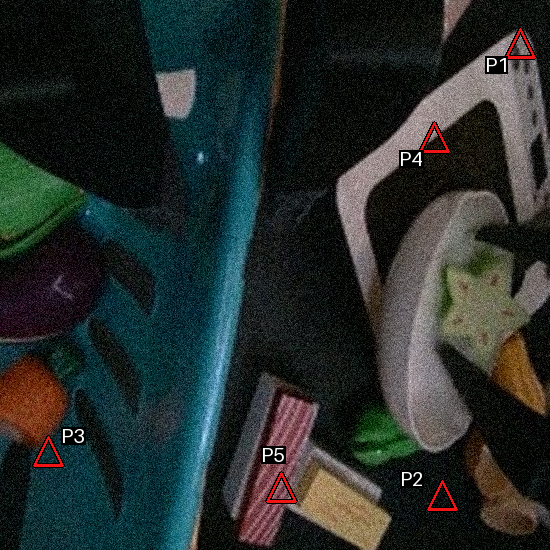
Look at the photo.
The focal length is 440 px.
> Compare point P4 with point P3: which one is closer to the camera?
point P3
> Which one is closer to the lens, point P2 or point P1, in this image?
point P1
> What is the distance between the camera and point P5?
roughly 29.1 centimetres
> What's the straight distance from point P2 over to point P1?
roughly 29.3 centimetres
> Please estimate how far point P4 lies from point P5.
roughly 20.3 centimetres
